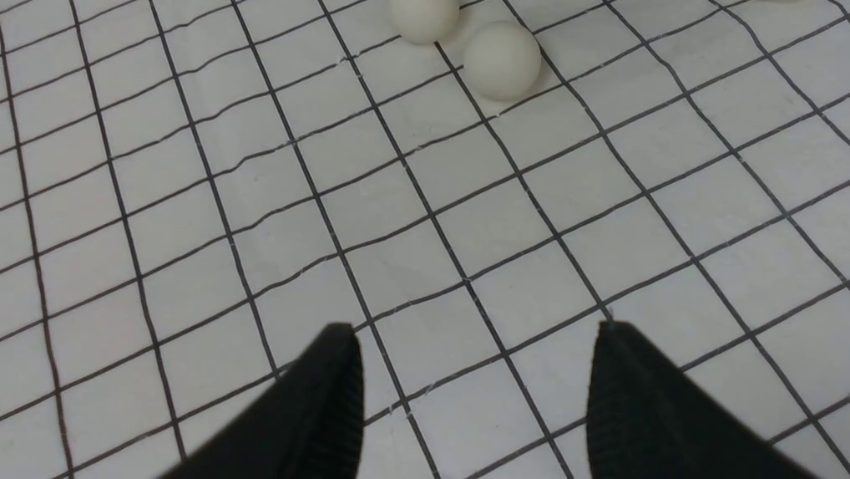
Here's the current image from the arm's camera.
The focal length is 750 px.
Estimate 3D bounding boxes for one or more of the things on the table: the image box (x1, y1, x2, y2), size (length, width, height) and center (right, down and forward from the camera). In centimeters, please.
- white ball: [463, 22, 542, 102], [3.9, 3.0, 3.2], [4.1, -9.0, 38.7] cm

